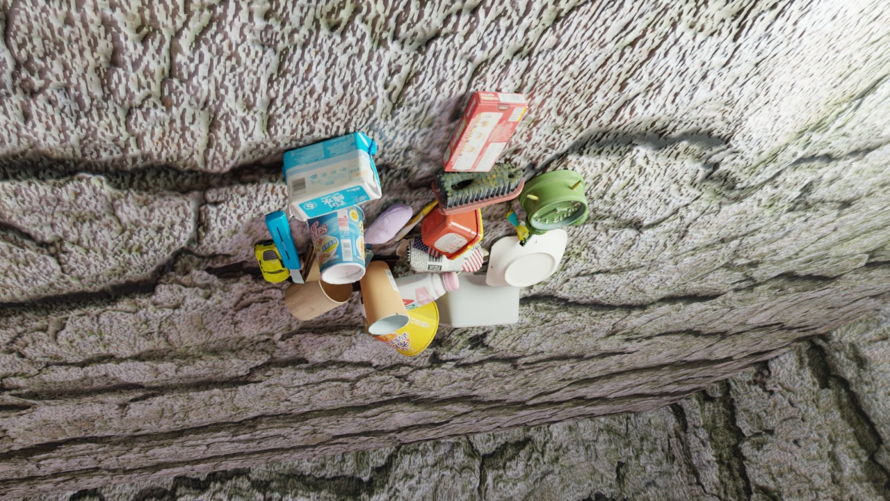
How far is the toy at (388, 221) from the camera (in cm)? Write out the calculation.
Edge pixels: (368, 243), (407, 205)
Actual size across the view ≈ 9.2 cm
Apparent size = √((407 − 368)² + (243 − 205)²) = 54 px
Focal length ≈ 640 px
Depth = focal length × actual size ÷ apparent size = 640 × 9.2 ÷ 54 = 109.0 cm
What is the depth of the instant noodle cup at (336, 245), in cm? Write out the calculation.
Edge pixels: (342, 208), (342, 284)
Actual size across the view ≈ 12.2 cm
Apparent size = 284 − 208 = 76 px
Depth = focal length × actual size ÷ apparent size = 640 × 12.2 ÷ 76 = 102.7 cm
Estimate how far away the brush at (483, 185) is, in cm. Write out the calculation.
Edge pixels: (432, 191), (524, 180)
Actual size across the view ≈ 14.6 cm
Apparent size = √((524 − 432)² + (191 − 180)²) = 93 px
Depth = focal length × actual size ÷ apparent size = 640 × 14.6 ÷ 93 = 100.5 cm
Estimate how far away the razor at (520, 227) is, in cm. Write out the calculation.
Edge pixels: (510, 209), (527, 241)
Actual size across the view ≈ 6.6 cm
Apparent size = √((527 − 510)² + (241 − 209)²) = 36 px
Depth = focal length × actual size ÷ apparent size = 640 × 6.6 ÷ 36 = 117.3 cm
